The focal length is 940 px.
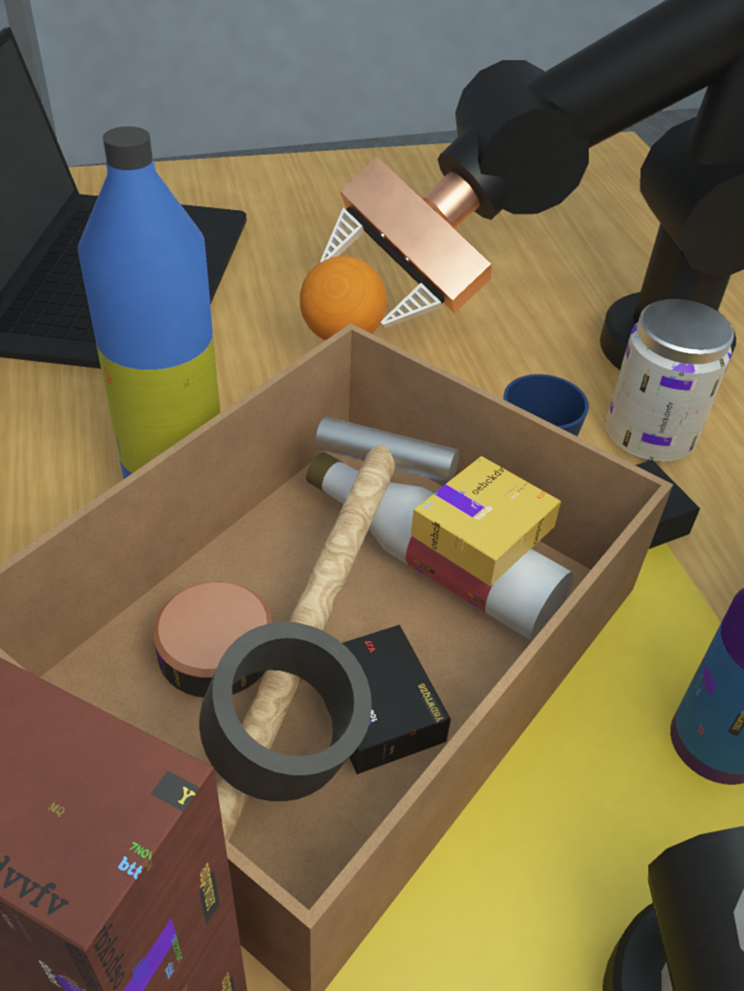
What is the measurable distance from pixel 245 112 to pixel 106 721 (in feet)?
10.155

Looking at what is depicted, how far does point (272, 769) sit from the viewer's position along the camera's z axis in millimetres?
538

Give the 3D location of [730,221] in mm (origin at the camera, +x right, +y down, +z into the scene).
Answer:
(316, -242, 829)

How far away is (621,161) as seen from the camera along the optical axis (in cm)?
131.3

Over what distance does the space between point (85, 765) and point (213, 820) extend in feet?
0.169

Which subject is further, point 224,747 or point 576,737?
point 576,737

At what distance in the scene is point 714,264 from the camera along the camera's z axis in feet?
2.821

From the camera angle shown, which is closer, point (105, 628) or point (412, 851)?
point (412, 851)

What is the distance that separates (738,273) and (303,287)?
1.839ft

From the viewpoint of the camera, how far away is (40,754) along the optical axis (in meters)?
0.316

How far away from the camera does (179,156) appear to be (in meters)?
3.131

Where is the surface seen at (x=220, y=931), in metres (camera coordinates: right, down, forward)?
(-0.063, 0.183, 0.394)

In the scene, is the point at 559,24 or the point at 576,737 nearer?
the point at 576,737

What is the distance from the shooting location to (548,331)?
1016mm

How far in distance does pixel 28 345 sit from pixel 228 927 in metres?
0.691

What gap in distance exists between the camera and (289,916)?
46.2cm

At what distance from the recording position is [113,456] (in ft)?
2.784
